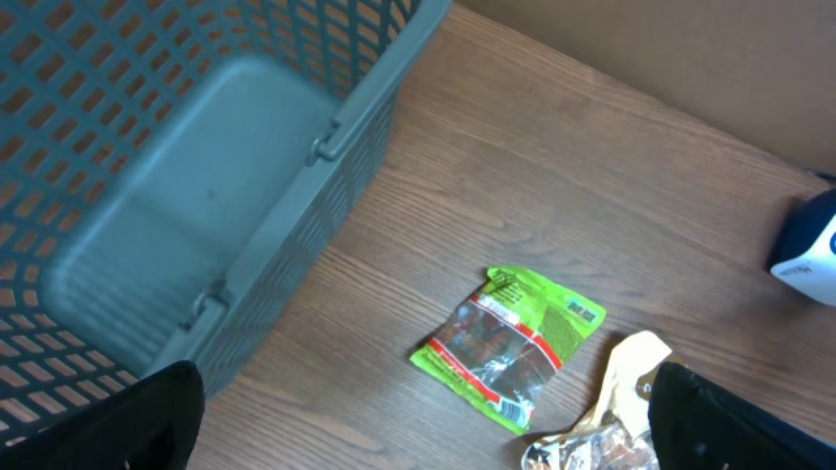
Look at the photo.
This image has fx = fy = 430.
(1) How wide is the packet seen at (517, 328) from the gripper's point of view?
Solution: 12.0 cm
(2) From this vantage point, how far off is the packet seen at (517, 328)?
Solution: 44.3 cm
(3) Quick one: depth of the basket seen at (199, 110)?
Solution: 50.8 cm
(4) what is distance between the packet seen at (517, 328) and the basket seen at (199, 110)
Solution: 44.9 cm
